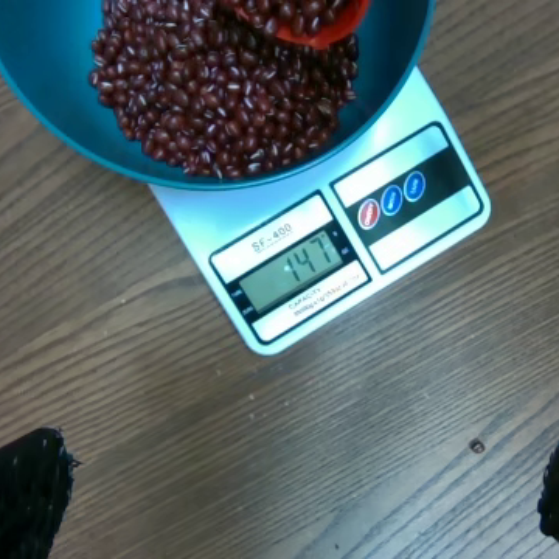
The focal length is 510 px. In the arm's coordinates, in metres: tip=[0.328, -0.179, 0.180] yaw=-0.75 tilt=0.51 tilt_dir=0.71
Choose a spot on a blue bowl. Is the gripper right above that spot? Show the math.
Blue bowl: at (38, 31)
Where the gripper would land: (293, 356)
Error right in the image ≈ -0.108 m
Error up in the image ≈ 0.140 m
Image right, in the arm's axes = (cos(yaw), sin(yaw)) = (cos(-0.75), sin(-0.75)) = (0.732, -0.682)
Image up, in the arm's axes = (-sin(yaw), cos(yaw)) = (0.682, 0.732)
Move = error right · image right + error up · image up = -0.108 · (0.732, -0.682) + 0.140 · (0.682, 0.732) = (0.016, 0.176) m
New position = tip + move = (0.328, -0.179) + (0.016, 0.176) = (0.344, -0.003) m
Length of the move = √(0.016² + 0.176²) = 0.177 m
Lined up (within 0.02 m)? 0.177 ≥ 0.02, so no
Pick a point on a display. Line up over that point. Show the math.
Display: at (309, 261)
Where the gripper would land: (293, 356)
Error right in the image ≈ 0.008 m
Error up in the image ≈ 0.052 m
Image right, in the arm's axes = (cos(yaw), sin(yaw)) = (cos(-0.75), sin(-0.75)) = (0.732, -0.682)
Image up, in the arm's axes = (-sin(yaw), cos(yaw)) = (0.682, 0.732)
Move = error right · image right + error up · image up = 0.008 · (0.732, -0.682) + 0.052 · (0.682, 0.732) = (0.041, 0.033) m
New position = tip + move = (0.328, -0.179) + (0.041, 0.033) = (0.369, -0.146) m
Length of the move = √(0.041² + 0.033²) = 0.053 m
Lined up before moving (within 0.02 m)? 0.053 ≥ 0.02, so no
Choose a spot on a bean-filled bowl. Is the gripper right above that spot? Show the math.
Bean-filled bowl: at (202, 106)
Where the gripper would land: (293, 356)
Error right in the image ≈ -0.042 m
Error up in the image ≈ 0.114 m
Image right, in the arm's axes = (cos(yaw), sin(yaw)) = (cos(-0.75), sin(-0.75)) = (0.732, -0.682)
Image up, in the arm's axes = (-sin(yaw), cos(yaw)) = (0.682, 0.732)
Move = error right · image right + error up · image up = -0.042 · (0.732, -0.682) + 0.114 · (0.682, 0.732) = (0.047, 0.112) m
New position = tip + move = (0.328, -0.179) + (0.047, 0.112) = (0.375, -0.067) m
Length of the move = √(0.047² + 0.112²) = 0.121 m
Lined up (within 0.02 m)? 0.121 ≥ 0.02, so no
